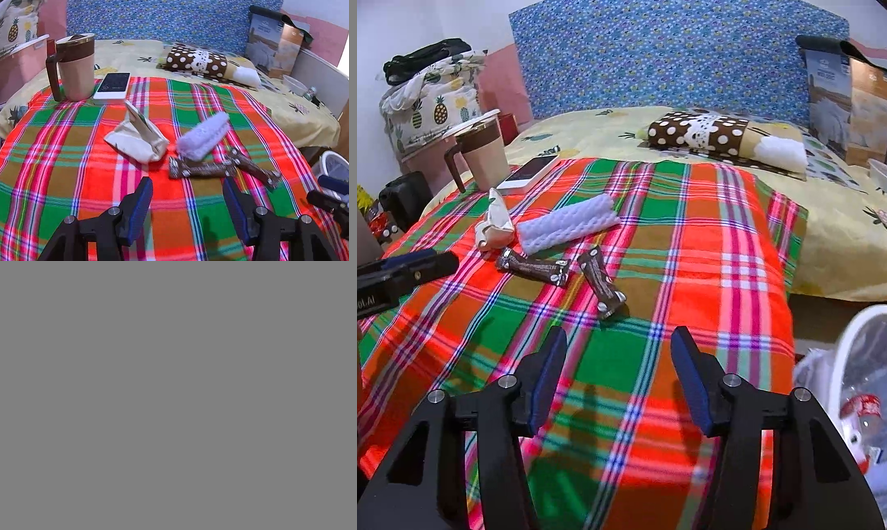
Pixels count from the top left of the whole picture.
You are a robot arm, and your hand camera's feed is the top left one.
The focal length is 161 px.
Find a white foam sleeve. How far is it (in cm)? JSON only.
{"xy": [203, 135], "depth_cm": 22.0}
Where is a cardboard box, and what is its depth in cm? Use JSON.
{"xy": [273, 42], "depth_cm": 93.9}
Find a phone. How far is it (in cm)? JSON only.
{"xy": [113, 87], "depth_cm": 31.2}
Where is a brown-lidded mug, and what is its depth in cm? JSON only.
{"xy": [75, 68], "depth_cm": 22.7}
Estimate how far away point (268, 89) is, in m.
0.84
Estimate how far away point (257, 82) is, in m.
0.72
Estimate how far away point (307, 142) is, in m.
0.73
